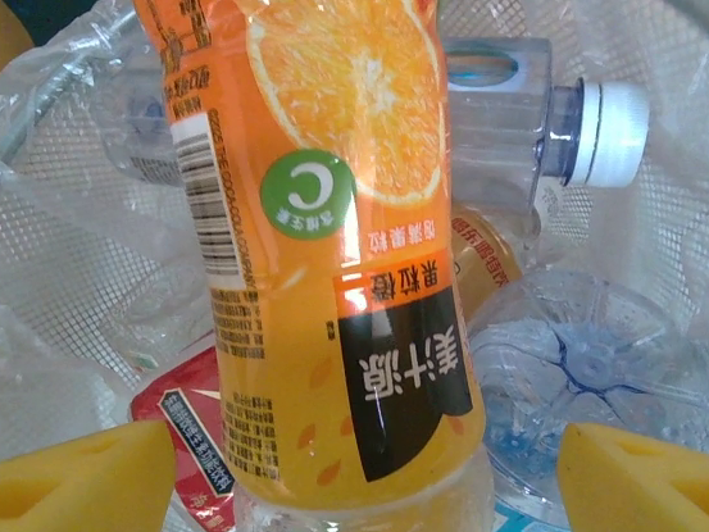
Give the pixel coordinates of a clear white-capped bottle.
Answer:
(598, 133)

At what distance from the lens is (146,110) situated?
19.8cm

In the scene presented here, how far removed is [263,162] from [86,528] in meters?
0.06

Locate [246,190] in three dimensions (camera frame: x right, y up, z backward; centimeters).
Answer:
(-1.6, 1.1, -7.7)

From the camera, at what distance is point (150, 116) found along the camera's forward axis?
0.20 metres

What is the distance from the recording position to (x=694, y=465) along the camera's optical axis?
0.239 ft

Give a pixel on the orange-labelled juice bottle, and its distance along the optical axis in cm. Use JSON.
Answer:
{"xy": [333, 208], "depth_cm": 7.6}

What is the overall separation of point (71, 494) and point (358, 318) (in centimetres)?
4.5

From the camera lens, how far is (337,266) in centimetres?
7.6

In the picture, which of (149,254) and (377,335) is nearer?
(377,335)

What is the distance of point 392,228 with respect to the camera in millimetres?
79

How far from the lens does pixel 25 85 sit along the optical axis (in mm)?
189

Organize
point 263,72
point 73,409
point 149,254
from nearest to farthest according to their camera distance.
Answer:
1. point 263,72
2. point 73,409
3. point 149,254

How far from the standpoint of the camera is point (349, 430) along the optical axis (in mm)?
78

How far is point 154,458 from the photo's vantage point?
8.7 cm

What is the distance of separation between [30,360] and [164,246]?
0.07 meters

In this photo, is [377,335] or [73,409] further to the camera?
[73,409]

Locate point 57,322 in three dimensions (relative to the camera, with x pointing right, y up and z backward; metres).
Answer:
(-0.113, -0.021, -0.192)
